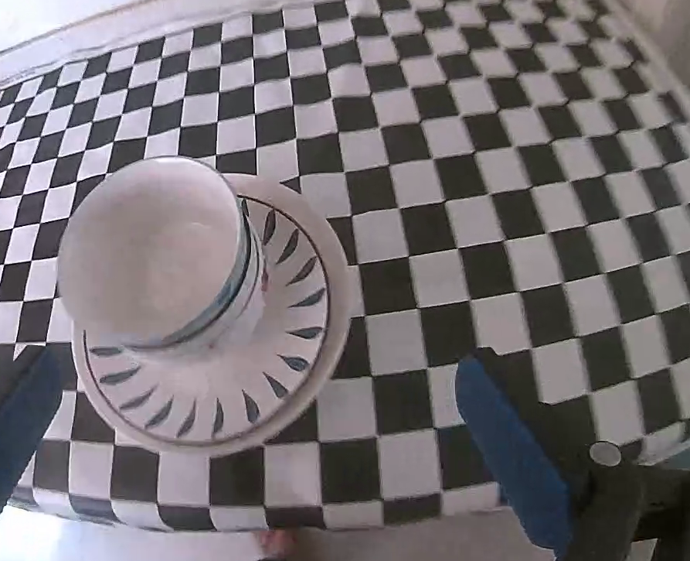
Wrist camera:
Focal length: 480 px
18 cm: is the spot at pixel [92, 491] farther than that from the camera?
yes
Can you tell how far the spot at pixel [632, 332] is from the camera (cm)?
30.9 cm
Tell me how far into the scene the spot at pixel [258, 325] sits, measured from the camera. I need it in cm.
31.5 cm
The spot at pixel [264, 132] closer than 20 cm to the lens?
no
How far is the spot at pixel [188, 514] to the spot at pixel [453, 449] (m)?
0.182 m
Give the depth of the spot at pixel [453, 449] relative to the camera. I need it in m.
0.296 m
